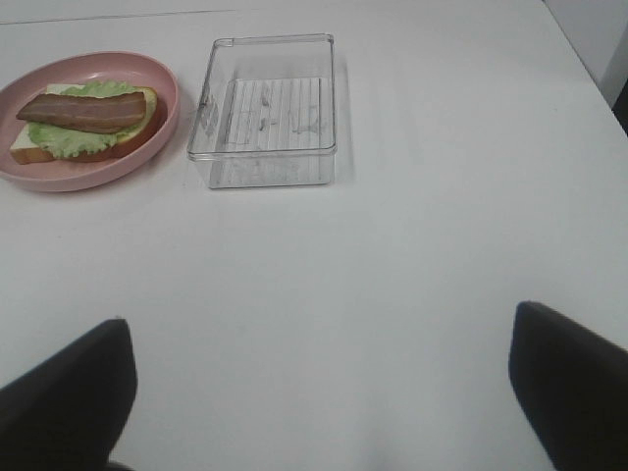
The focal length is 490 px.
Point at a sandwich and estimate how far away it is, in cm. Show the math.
Position in the image: (94, 122)
Edge pixels: (24, 125), (160, 118)
Size in the image = √((160 - 24)² + (125 - 118)²) = 136 px
True size ≈ 13.1 cm
Depth = focal length × true size / size in the image = 490 × 13.1 / 136 = 47.2 cm
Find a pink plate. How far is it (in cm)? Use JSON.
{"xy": [57, 176], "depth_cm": 47.3}
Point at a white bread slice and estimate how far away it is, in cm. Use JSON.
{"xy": [25, 151], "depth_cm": 47.7}
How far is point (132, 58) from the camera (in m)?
0.563
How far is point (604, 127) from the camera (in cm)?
47.4
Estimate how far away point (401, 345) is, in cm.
34.4
